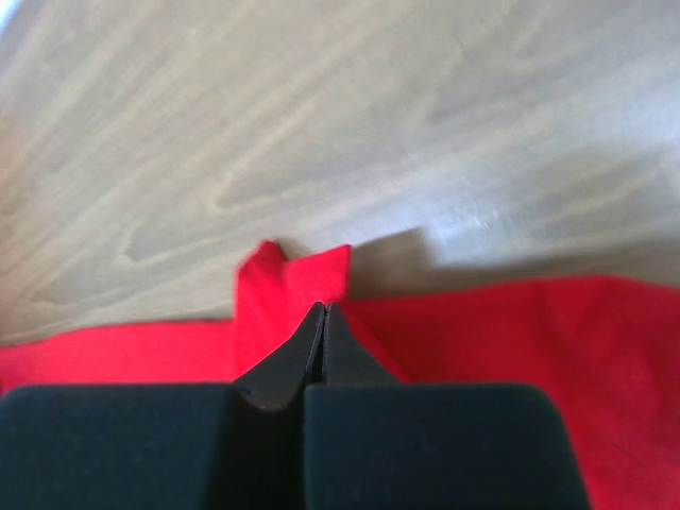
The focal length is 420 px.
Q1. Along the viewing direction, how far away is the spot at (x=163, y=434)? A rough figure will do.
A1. 3 centimetres.

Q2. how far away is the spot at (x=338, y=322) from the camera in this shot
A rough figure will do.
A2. 12 centimetres.

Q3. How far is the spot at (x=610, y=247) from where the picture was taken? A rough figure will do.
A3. 14 centimetres.

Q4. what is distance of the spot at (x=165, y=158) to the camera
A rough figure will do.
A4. 27 centimetres.

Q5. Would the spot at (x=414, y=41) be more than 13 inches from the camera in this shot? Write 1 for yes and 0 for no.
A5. 0

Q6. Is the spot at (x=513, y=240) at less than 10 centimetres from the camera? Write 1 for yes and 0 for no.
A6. 0

